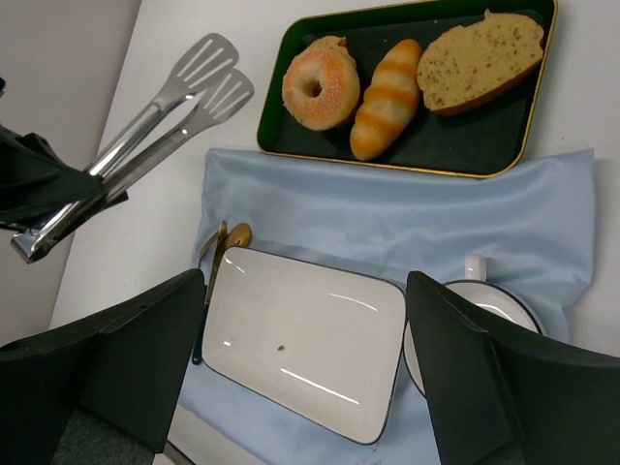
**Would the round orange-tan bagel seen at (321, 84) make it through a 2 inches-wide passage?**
no

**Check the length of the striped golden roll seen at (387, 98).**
Estimated 5.1 inches.

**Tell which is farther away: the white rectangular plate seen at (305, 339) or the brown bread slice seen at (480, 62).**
That's the white rectangular plate.

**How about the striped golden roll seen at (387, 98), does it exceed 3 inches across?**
no

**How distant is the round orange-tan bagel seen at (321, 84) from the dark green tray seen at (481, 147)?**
About 6.8 inches apart.

